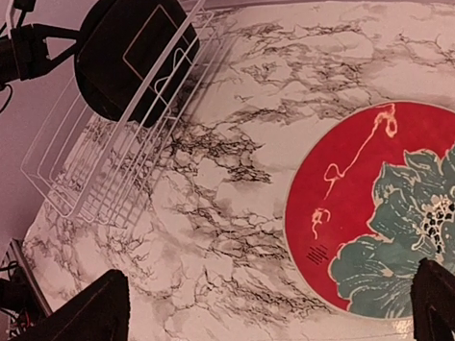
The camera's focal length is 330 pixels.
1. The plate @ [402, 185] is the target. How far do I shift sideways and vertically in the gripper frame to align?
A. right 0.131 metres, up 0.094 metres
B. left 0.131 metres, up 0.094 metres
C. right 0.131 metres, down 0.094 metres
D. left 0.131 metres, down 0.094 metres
C
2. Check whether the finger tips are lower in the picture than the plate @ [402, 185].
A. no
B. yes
B
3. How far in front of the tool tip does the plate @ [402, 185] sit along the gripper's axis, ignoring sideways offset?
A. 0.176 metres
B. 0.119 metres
A
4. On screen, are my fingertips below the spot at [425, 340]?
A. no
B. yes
A
